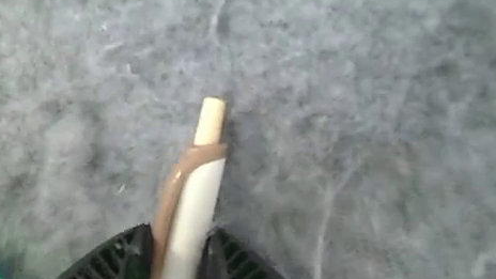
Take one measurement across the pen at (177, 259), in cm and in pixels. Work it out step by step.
True size ≈ 1.2 cm
Endpoints: (154, 254), (199, 264)
Size in pixels = √((199 - 154)² + (264 - 254)²) = 46 px
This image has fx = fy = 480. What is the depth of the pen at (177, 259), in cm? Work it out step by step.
Distance from the camera = focal length × true size / size in pixels = 480 × 1.2 / 46 = 12.5 cm
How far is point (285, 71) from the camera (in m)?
0.123
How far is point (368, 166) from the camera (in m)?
0.120
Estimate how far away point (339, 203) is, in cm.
12.1
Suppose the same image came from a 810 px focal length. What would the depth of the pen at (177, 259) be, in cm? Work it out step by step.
Distance from the camera = focal length × true size / size in pixels = 810 × 1.2 / 46 = 21.1 cm
